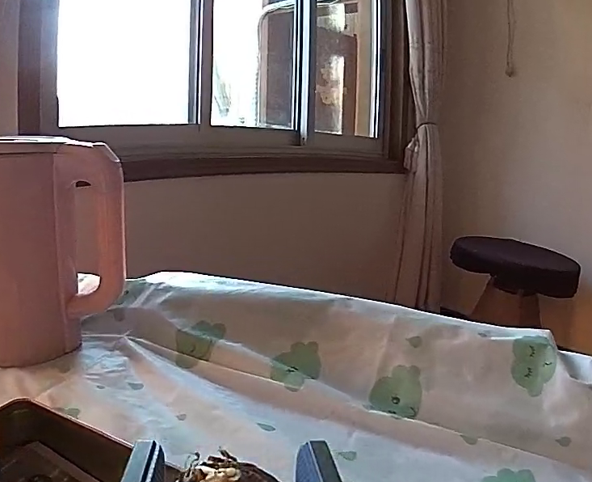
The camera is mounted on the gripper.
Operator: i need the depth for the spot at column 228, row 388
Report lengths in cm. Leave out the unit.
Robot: 39.5
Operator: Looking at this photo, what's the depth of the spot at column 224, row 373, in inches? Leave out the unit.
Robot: 16.2
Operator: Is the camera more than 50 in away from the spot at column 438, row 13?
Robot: Yep
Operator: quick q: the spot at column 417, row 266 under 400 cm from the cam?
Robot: Yep
